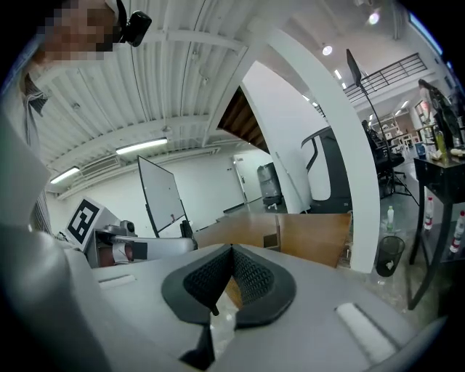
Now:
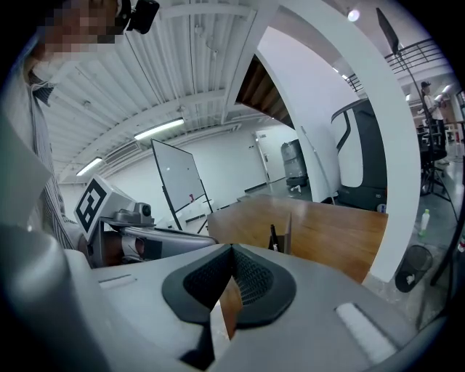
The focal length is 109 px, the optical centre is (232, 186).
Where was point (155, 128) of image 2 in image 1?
[138, 144]
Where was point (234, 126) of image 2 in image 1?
[214, 149]
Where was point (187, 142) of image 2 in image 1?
[168, 162]
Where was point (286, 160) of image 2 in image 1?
[262, 182]
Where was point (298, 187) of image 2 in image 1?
[274, 205]
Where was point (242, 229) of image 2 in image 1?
[232, 241]
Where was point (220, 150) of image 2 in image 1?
[200, 172]
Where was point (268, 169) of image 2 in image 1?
[245, 190]
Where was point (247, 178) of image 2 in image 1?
[225, 199]
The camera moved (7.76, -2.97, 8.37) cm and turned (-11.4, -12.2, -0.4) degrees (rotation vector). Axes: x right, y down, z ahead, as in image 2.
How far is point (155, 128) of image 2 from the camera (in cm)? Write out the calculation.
Same point in image 1: (138, 144)
Lens distortion: too large to triangulate
Depth by eye ~ 194.7 cm
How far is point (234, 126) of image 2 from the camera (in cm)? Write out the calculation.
Same point in image 1: (214, 149)
Lens distortion: too large to triangulate
Depth by eye ~ 330.4 cm
